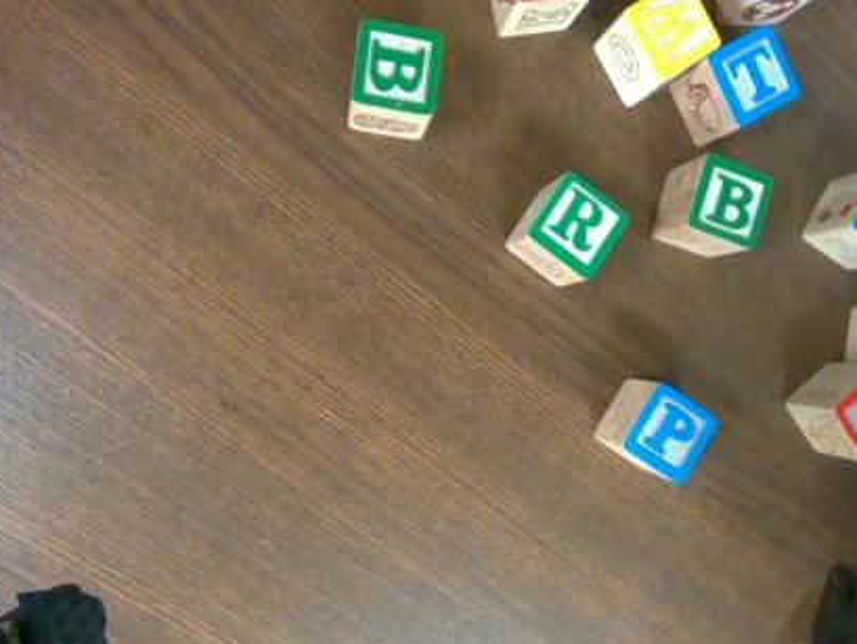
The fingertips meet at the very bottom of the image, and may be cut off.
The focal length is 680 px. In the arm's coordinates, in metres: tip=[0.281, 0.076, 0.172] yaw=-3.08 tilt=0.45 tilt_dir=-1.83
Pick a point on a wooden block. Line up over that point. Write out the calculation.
Wooden block: at (853, 416)
Where the gripper would land: (366, 448)
Gap right in the image: about 0.197 m
Gap up in the image: about 0.016 m
Image right, in the arm's axes = (cos(yaw), sin(yaw)) = (cos(-3.08), sin(-3.08)) = (-0.998, -0.062)
Image up, in the arm's axes = (-sin(yaw), cos(yaw)) = (0.062, -0.998)
Move = gap right * image right + gap up * image up = 0.197 * (-0.998, -0.062) + 0.016 * (0.062, -0.998) = (-0.196, -0.028) m
New position = tip + move = (0.281, 0.076) + (-0.196, -0.028) = (0.085, 0.048) m
Length of the move = sqrt((-0.196)^2 + (-0.028)^2) = 0.198 m
Lined up already (within 0.02 m)? 0.198 >= 0.02, so no
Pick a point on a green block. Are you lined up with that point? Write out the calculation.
Green block: at (734, 196)
Where the gripper would land: (366, 448)
Gap right in the image: about 0.141 m
Gap up in the image: about 0.102 m
Image right, in the arm's axes = (cos(yaw), sin(yaw)) = (cos(-3.08), sin(-3.08)) = (-0.998, -0.062)
Image up, in the arm's axes = (-sin(yaw), cos(yaw)) = (0.062, -0.998)
Move = gap right * image right + gap up * image up = 0.141 * (-0.998, -0.062) + 0.102 * (0.062, -0.998) = (-0.134, -0.111) m
New position = tip + move = (0.281, 0.076) + (-0.134, -0.111) = (0.147, -0.035) m
Length of the move = sqrt((-0.134)^2 + (-0.111)^2) = 0.174 m
Lined up (within 0.02 m)? 0.174 >= 0.02, so no
